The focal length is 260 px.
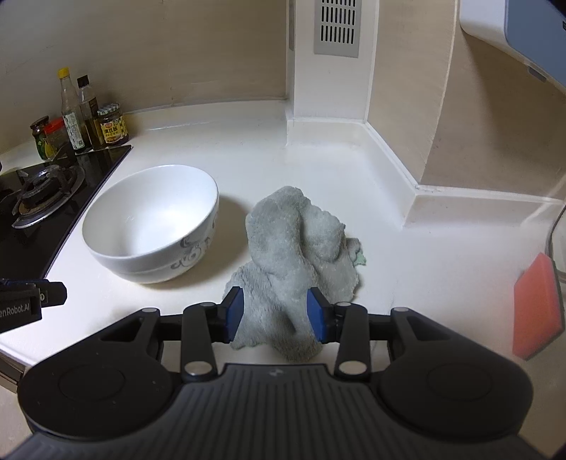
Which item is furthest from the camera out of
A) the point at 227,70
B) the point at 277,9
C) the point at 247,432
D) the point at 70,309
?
the point at 227,70

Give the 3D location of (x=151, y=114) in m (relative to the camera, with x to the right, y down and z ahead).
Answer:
(-0.317, -0.292, 0.549)

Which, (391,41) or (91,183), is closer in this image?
(391,41)

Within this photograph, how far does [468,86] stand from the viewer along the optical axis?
20.6 cm

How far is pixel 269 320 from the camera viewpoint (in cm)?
22.3

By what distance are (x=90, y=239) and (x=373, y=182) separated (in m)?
0.427

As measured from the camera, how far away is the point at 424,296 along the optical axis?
27.4 cm

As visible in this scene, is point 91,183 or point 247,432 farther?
point 91,183

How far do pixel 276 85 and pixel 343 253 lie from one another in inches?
17.60

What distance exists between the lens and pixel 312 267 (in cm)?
24.2

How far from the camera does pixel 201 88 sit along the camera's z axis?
0.525m

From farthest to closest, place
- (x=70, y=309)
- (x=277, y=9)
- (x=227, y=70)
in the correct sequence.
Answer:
(x=227, y=70), (x=277, y=9), (x=70, y=309)

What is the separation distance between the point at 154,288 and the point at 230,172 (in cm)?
25.2

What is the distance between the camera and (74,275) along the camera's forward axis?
0.288 meters

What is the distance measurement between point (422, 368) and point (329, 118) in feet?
1.554

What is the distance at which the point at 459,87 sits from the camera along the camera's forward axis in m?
0.210

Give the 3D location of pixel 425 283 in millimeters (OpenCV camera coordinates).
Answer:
(180, 62, 288)

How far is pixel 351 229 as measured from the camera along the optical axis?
355 millimetres

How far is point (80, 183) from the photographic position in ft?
1.366

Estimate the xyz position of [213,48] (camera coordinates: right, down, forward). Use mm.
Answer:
(-143, -401, 458)

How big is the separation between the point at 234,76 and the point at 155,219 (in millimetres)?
390

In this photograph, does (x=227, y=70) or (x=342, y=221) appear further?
(x=227, y=70)

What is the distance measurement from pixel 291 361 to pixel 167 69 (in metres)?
0.616
